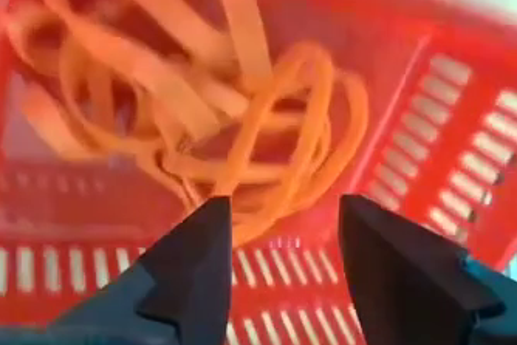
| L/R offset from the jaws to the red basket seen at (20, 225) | 7 centimetres to the left |
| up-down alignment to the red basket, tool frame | 2 centimetres down |
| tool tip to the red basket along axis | 3 centimetres |
